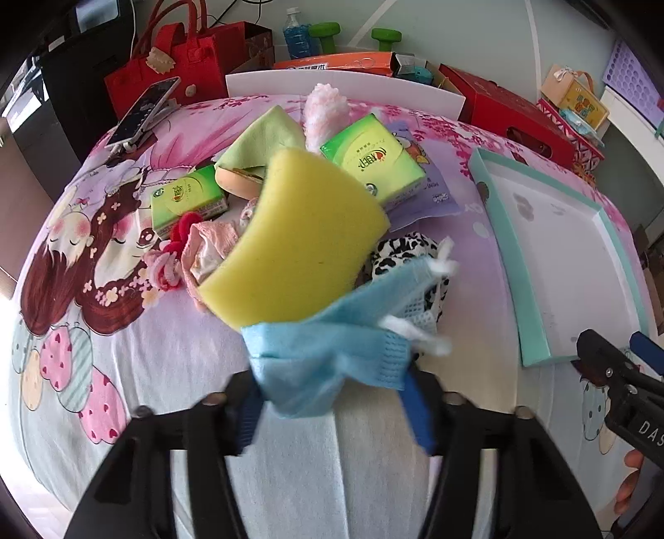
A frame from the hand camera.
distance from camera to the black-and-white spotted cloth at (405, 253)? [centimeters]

13.9 centimeters

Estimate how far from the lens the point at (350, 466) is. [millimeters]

116 millimeters

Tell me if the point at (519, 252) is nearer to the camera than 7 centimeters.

no

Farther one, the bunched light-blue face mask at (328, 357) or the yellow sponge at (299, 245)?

the yellow sponge

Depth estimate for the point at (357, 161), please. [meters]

0.152 meters

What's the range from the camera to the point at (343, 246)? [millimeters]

130 millimeters

